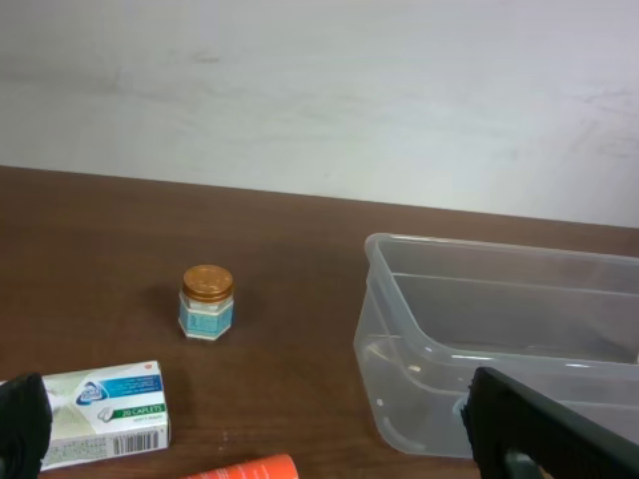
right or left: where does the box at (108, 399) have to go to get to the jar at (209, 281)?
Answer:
Right.
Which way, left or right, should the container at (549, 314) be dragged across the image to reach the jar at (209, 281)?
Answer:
Left.
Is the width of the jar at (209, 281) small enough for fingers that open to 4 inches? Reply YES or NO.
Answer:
YES.
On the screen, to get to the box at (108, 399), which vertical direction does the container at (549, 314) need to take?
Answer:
Down.
